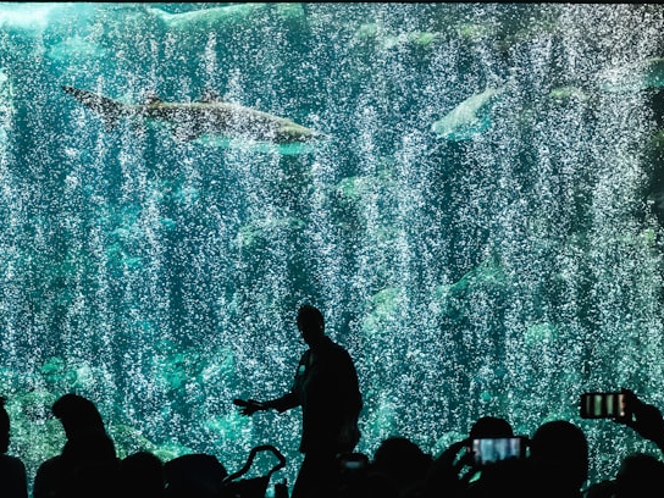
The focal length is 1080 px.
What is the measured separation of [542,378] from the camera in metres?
15.4

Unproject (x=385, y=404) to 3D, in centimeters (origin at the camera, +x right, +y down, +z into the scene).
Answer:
(81, 239, 1659)

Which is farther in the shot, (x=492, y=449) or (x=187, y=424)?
(x=187, y=424)

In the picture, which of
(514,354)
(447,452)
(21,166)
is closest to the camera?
(447,452)

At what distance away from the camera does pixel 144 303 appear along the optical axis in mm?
18079

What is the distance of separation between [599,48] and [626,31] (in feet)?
1.32

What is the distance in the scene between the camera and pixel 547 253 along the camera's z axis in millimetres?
15740

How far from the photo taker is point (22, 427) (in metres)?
15.6

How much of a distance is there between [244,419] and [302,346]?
1613mm

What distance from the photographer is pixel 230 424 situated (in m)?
16.6

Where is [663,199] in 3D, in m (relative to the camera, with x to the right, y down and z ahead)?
(4.60, -0.67, 15.56)

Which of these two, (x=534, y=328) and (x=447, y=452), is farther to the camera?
(x=534, y=328)

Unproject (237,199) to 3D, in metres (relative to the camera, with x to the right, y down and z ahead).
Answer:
(-1.58, -0.83, 18.01)

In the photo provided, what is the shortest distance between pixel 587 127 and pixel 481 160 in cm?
199

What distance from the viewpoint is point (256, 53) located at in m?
20.3

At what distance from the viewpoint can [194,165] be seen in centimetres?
1780

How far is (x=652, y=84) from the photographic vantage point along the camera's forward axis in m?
13.9

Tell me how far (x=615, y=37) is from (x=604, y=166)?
191 centimetres

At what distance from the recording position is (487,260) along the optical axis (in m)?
16.9

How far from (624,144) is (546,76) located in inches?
96.8

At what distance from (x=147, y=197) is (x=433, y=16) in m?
5.55

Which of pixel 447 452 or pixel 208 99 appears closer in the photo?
pixel 447 452

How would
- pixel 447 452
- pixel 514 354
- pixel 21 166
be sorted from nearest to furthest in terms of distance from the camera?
pixel 447 452, pixel 514 354, pixel 21 166
